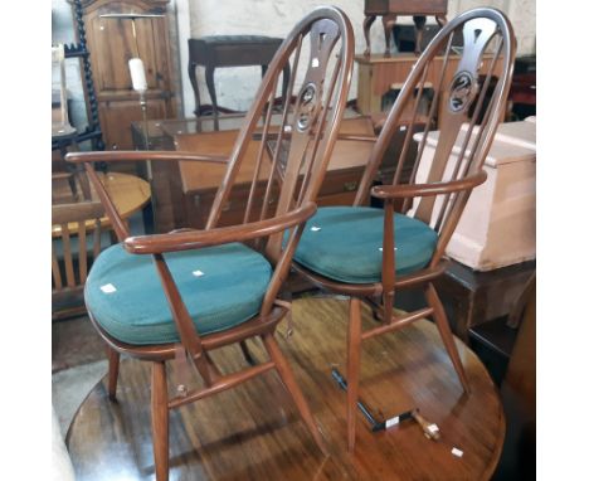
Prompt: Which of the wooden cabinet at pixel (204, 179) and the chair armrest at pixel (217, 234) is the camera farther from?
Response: Looks like the wooden cabinet.

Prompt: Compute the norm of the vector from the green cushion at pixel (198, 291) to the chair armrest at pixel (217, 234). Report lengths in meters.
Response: Approximately 0.23 m.

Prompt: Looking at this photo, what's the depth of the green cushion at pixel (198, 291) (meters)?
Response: 1.61 m or so.

